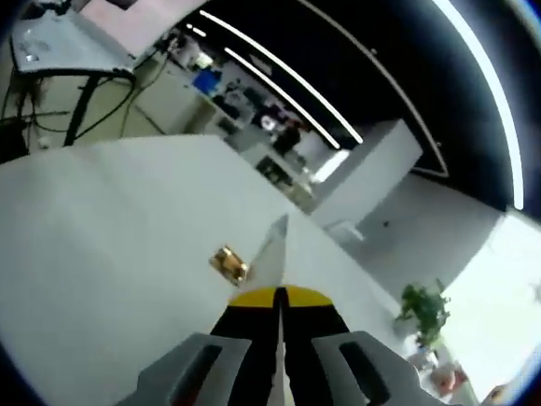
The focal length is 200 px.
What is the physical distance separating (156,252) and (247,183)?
56.3cm

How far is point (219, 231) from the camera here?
0.39 metres

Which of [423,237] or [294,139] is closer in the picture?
[423,237]

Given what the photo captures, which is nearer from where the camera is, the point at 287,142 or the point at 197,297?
the point at 197,297

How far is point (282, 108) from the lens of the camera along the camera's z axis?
477.8 centimetres

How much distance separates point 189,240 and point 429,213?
3471 millimetres

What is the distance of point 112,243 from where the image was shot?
17.7 cm

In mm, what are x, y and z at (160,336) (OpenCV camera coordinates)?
(-111, 137, 145)

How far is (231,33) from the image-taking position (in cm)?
370.8

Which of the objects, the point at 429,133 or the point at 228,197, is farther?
the point at 429,133

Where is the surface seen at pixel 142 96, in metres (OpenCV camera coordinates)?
(-1.705, -1.385, 1.940)

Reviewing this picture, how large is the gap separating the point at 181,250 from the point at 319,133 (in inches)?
198.05

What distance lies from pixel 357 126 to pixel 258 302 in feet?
16.38

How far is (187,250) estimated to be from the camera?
277 millimetres

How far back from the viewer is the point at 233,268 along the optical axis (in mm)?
325

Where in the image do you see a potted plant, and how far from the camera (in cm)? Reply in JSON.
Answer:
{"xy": [423, 314], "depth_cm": 62.1}

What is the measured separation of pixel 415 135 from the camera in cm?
246.8

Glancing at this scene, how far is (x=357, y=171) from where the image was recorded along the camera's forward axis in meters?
2.69
